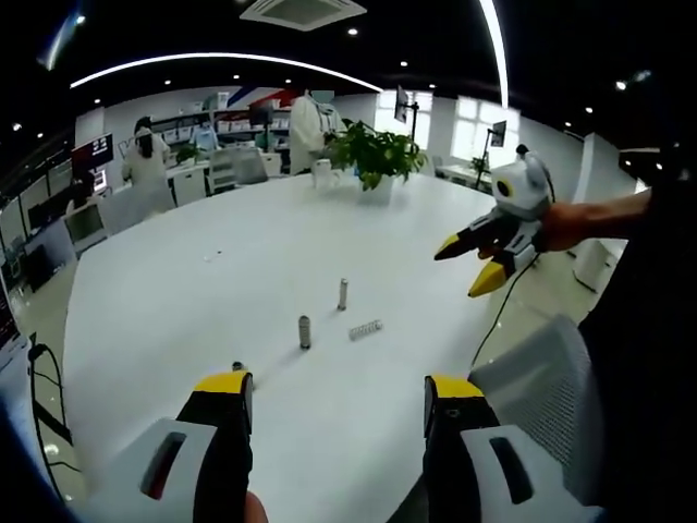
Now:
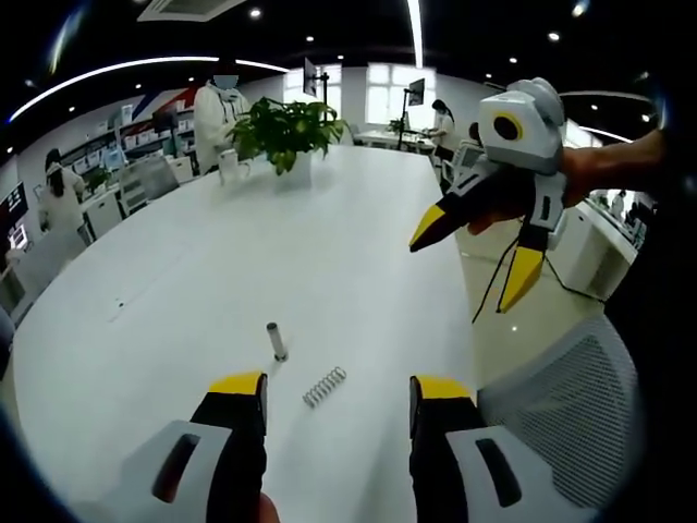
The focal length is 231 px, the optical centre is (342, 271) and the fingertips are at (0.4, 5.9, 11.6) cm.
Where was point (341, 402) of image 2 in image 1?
[374, 341]
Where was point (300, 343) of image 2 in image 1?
[357, 302]
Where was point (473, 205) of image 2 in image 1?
[481, 238]
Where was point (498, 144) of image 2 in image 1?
[500, 198]
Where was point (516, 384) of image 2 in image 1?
[496, 367]
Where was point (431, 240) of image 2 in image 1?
[449, 255]
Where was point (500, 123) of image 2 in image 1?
[500, 185]
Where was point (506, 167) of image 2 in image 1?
[507, 214]
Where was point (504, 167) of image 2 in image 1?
[505, 214]
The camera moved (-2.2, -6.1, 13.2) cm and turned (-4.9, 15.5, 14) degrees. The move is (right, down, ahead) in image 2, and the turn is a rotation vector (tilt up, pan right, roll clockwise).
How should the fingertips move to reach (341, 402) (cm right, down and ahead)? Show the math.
Same point in image 1: (374, 341)
Lens distortion: too large to triangulate
Depth ≈ 21.1 cm
Right of the camera ≈ -0.1 cm
Down from the camera ≈ 13.5 cm
Offset = (right, down, depth) − fingertips = (-0.1, 13.5, 21.1) − (0.4, 5.9, 11.6) = (-0.5, 7.6, 9.5) cm
Is that point where the fingertips would close? no
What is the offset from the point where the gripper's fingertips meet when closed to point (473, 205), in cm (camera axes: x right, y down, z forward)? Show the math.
Same point in image 1: (481, 238)
Lens distortion: too large to triangulate
Depth ≈ 18.7 cm
Right of the camera ≈ 12.3 cm
Down from the camera ≈ -6.3 cm
Offset = (right, down, depth) − fingertips = (12.3, -6.3, 18.7) − (0.4, 5.9, 11.6) = (11.9, -12.2, 7.1) cm
Is that point where the fingertips would close? no
